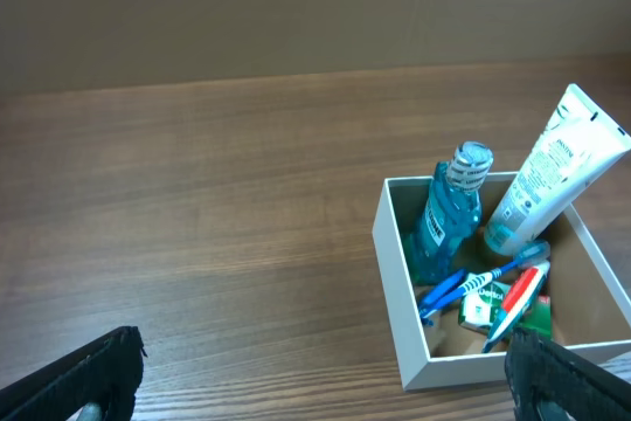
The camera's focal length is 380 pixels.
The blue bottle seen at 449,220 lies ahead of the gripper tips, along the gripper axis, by 23.8 centimeters.
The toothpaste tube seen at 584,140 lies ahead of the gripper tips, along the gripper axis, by 23.1 centimeters.
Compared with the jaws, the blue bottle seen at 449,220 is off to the right.
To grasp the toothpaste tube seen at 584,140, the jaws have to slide right.
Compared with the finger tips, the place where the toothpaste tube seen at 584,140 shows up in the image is higher.
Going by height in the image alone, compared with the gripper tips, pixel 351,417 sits lower.
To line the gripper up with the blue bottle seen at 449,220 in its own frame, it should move 11.3 centimeters right and 8.8 centimeters down.
